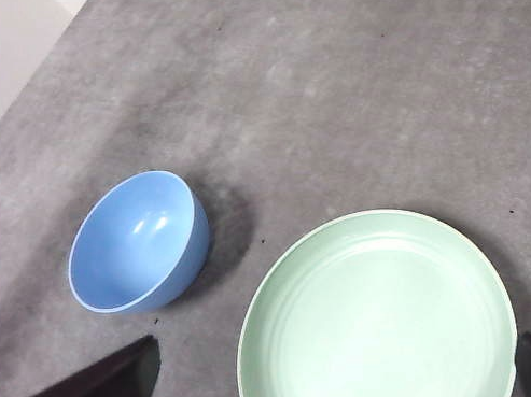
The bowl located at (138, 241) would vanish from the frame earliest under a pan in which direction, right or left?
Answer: right
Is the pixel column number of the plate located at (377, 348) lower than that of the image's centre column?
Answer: no
